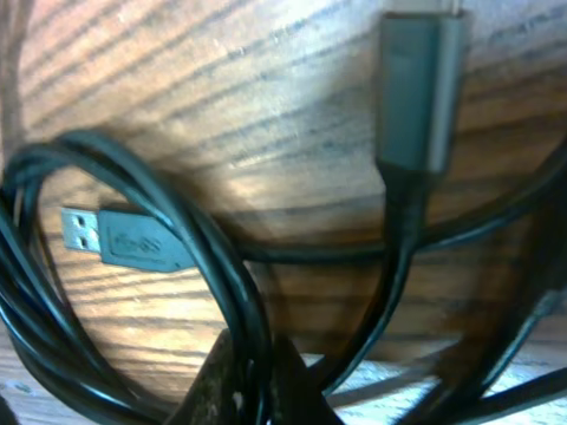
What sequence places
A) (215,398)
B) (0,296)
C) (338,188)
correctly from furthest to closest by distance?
(0,296), (338,188), (215,398)

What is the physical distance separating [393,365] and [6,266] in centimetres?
12.1

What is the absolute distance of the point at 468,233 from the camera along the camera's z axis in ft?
0.253

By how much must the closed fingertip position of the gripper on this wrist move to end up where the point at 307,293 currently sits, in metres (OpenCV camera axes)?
(0.011, -0.014, 0.001)

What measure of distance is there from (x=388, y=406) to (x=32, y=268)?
0.113 m

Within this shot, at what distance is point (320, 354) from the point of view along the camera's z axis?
99 mm

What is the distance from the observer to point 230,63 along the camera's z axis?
0.085 m

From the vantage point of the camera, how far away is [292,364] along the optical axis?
7.4 centimetres

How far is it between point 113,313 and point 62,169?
4.9 cm

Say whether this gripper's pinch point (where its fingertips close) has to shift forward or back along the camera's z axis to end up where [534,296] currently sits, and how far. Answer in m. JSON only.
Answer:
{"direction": "back", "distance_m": 0.019}

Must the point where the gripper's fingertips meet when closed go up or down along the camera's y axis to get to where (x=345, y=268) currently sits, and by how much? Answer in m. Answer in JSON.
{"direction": "up", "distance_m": 0.021}

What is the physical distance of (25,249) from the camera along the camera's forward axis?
4.64 inches

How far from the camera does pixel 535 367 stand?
0.081m

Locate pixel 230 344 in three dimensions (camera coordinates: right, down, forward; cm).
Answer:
(-1.2, 2.9, 8.4)

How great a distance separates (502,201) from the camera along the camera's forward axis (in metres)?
0.074

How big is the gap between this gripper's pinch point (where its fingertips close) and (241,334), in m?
0.011

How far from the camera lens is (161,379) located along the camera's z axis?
0.125 meters

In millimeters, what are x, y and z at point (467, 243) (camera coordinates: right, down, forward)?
(37, 6, 79)

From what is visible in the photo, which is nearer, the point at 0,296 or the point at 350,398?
the point at 350,398

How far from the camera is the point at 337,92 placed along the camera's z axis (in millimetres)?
79

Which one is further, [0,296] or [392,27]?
[0,296]

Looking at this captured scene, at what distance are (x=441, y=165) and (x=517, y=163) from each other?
0.013m

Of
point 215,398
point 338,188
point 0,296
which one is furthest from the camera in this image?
point 0,296

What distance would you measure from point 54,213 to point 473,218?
0.119 m

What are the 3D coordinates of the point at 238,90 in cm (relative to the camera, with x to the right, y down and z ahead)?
(-1.0, -2.8, 8.7)

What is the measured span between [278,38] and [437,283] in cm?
6.2
